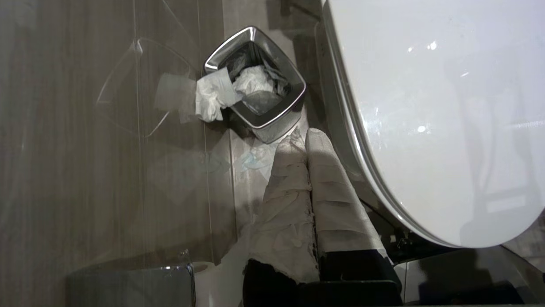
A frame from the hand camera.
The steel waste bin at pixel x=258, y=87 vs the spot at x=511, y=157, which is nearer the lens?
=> The spot at x=511, y=157.
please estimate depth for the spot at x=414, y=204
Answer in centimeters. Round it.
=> Around 49 cm.
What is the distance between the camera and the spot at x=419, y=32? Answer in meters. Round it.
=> Around 0.51 m.
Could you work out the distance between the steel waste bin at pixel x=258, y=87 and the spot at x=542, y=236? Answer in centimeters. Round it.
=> Around 99 cm.
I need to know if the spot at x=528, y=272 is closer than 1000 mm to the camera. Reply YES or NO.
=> YES.
